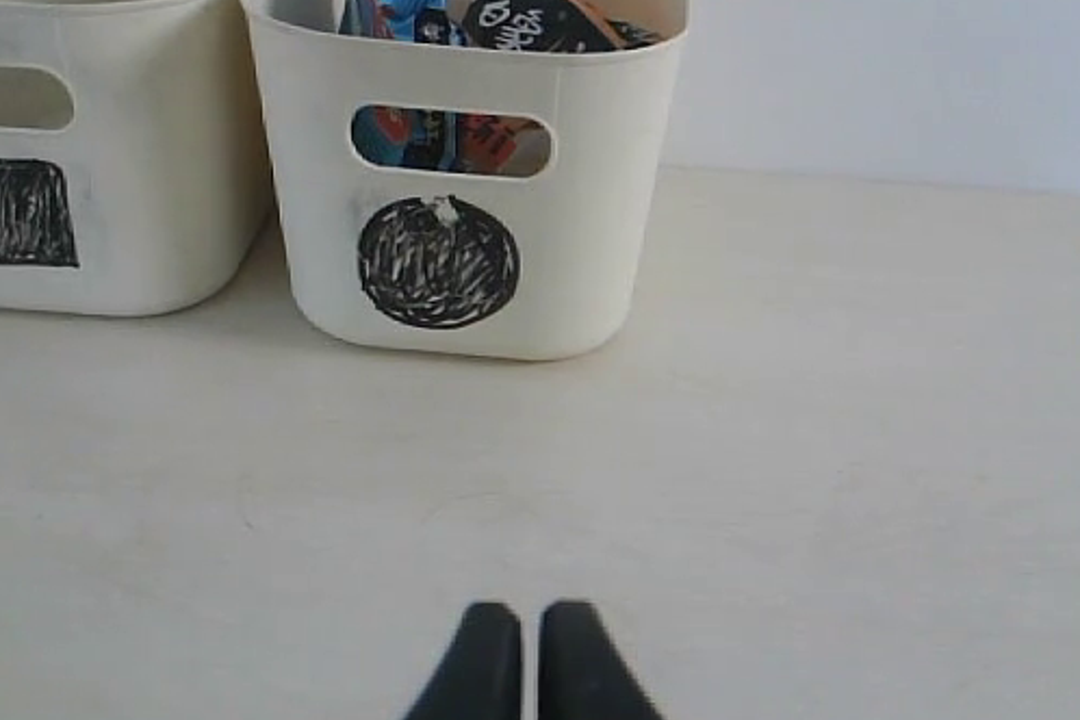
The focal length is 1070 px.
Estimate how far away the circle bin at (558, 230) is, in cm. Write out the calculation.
True size ≈ 15.7 cm
Opposite edges: (270, 137), (662, 137)
Size in the image = 662 − 270 = 392 px
Distance = focal length × true size ÷ size in the image = 1070 × 15.7 ÷ 392 = 42.9 cm
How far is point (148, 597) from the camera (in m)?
0.354
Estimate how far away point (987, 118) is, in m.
0.628
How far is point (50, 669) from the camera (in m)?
0.329
